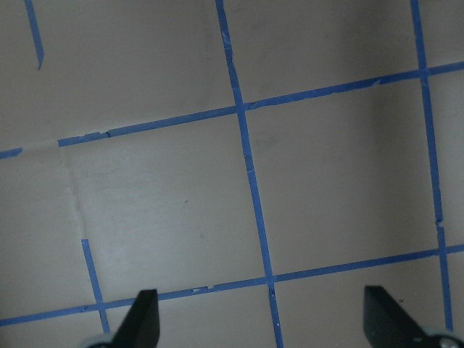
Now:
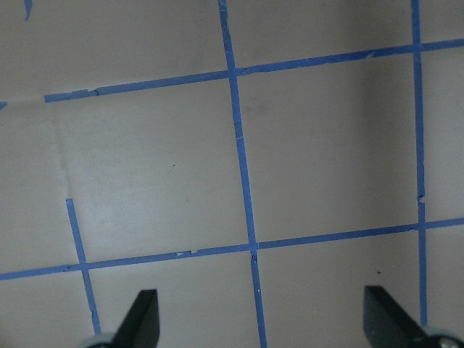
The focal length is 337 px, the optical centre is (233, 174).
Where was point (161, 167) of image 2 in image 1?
[174, 203]
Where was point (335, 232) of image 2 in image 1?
[353, 261]
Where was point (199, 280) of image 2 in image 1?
[217, 316]
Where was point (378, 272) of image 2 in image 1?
[401, 301]
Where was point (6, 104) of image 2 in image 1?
[21, 149]
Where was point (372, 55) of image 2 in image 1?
[378, 82]
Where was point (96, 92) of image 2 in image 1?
[108, 134]
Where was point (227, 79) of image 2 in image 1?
[235, 114]
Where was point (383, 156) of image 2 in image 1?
[397, 181]
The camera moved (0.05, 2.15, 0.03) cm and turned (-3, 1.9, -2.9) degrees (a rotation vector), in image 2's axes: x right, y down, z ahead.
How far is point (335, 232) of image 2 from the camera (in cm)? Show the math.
In image 1: (353, 261)
Lens distortion: small
Corrected for the turn = (353, 261) rotated by (3, -1.9, 2.9) degrees = (335, 247)
Shift in y = 247 - 232 = 15 px
Pixels from centre = 247 - 174 = 73 px
Depth = (focal length × move down - pixels from centre × move ahead) / shift = (337 × 2.15 - 73 × 0.03) / 15 = (724.55 - 2.19) / 15 = 722.36 / 15 = 48.2 cm
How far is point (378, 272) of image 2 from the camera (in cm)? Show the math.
In image 1: (401, 301)
Lens distortion: small
Corrected for the turn = (401, 301) rotated by (3, -1.9, 2.9) degrees = (378, 287)
Shift in y = 287 - 272 = 15 px
Pixels from centre = 287 - 174 = 113 px
Depth = (focal length × move down - pixels from centre × move ahead) / shift = (337 × 2.15 - 113 × 0.03) / 15 = (724.55 - 3.39) / 15 = 721.16 / 15 = 48.1 cm
